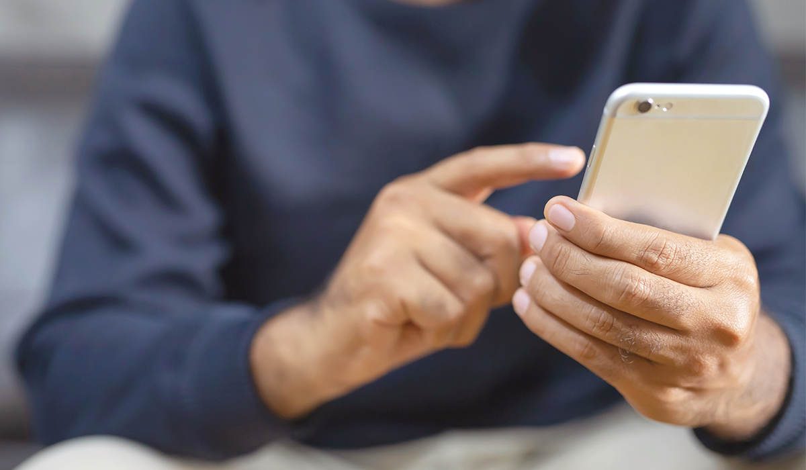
Query: Say the depth of the smartphone at pixel (x=674, y=154). In cm, please. A rough figure will do. Digits only.
Result: 27
Query: Say the depth of point (x=732, y=145). In cm, please. A rough figure will do. Digits only.
Result: 27
Query: Say the depth of point (x=497, y=168). In cm, please. A rough figure will do. Digits only.
Result: 37
Query: Say the depth of point (x=692, y=332). In cm, please. A rough figure will do. Digits only.
Result: 27
Query: Say the depth of point (x=579, y=319). In cm, please. A rough figure will do. Digits only.
Result: 28
